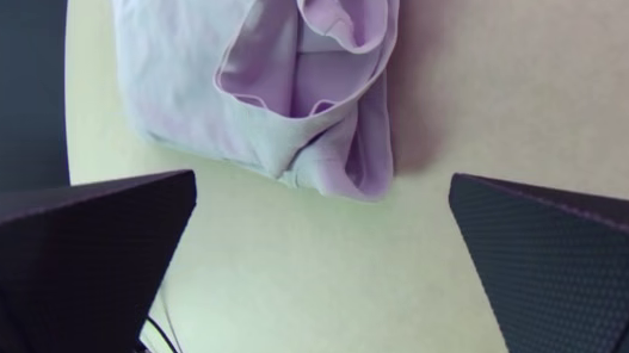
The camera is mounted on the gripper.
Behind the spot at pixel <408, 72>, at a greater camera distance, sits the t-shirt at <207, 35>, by 5 cm.
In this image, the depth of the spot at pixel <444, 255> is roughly 22 cm.
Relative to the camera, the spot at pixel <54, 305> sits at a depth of 6 cm.
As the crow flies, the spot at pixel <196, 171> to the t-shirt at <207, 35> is 15 cm.
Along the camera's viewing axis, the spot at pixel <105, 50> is 50 cm out.
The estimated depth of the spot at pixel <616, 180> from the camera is 15 cm.
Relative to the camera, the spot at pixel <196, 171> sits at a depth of 38 cm.
